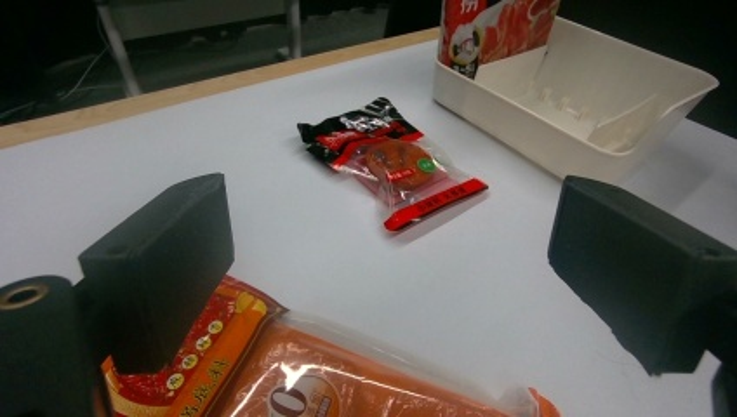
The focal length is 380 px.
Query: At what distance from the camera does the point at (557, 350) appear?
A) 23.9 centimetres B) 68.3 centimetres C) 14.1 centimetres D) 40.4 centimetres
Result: A
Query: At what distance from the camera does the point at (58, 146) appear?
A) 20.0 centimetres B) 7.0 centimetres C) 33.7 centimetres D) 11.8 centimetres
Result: C
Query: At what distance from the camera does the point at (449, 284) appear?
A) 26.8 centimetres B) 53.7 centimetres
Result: A
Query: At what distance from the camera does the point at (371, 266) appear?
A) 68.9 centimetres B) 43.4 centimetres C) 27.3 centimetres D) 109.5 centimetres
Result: C
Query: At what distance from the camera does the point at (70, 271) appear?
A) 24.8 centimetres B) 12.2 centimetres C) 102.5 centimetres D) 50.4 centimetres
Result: A
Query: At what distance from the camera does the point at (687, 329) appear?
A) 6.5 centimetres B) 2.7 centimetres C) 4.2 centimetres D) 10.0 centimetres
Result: A
